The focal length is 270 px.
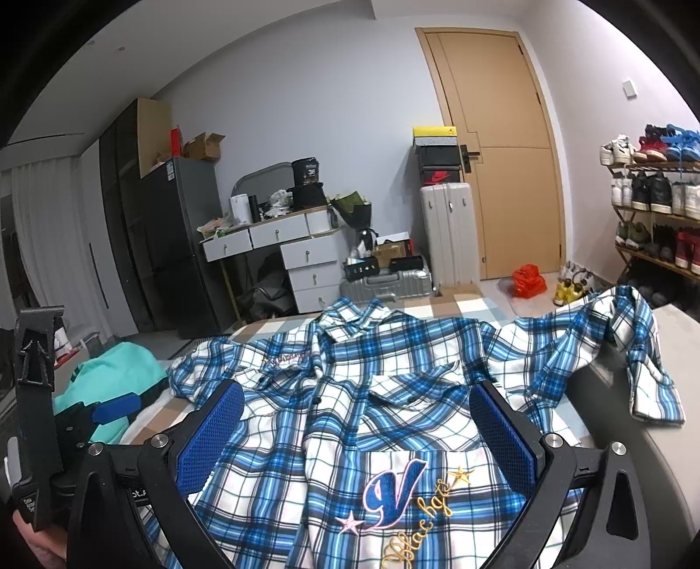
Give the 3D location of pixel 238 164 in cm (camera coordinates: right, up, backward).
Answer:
(-93.3, 111.9, -185.3)

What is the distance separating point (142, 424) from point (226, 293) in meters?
1.63

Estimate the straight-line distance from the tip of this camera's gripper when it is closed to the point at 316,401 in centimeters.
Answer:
26.7

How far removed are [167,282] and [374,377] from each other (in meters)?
2.08

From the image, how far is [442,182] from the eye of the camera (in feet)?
4.65

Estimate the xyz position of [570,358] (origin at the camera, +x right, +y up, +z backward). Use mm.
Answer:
(274, -72, -252)

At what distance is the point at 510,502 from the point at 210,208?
2.32 m

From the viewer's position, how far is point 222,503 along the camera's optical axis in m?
0.23

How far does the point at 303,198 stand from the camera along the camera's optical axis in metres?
1.54

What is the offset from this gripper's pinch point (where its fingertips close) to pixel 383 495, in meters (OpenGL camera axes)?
(0.030, -0.163, -0.095)

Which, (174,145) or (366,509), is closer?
(366,509)

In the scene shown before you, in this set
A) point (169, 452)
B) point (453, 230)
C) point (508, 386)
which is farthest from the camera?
point (453, 230)

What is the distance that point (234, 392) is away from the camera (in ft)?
0.35

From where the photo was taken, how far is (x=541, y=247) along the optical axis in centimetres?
171.2

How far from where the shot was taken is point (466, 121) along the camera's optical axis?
1517 millimetres

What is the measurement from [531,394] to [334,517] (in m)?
0.28

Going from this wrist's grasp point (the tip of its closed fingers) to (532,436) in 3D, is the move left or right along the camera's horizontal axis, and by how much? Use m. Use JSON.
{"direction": "right", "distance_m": 0.058}

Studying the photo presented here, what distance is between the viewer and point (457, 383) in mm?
352

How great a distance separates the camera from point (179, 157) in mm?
1484

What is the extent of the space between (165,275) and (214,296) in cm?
52.2

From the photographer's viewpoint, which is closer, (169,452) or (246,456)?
(169,452)

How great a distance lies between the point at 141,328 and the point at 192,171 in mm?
1702

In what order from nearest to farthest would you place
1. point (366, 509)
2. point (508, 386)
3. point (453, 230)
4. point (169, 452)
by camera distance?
point (169, 452), point (366, 509), point (508, 386), point (453, 230)

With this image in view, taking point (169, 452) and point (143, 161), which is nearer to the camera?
point (169, 452)

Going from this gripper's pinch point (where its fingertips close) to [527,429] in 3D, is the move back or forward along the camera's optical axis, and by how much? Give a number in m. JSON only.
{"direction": "back", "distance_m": 0.060}

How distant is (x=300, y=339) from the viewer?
62.9 centimetres

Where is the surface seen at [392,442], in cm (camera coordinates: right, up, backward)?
(4.8, -17.0, -29.2)
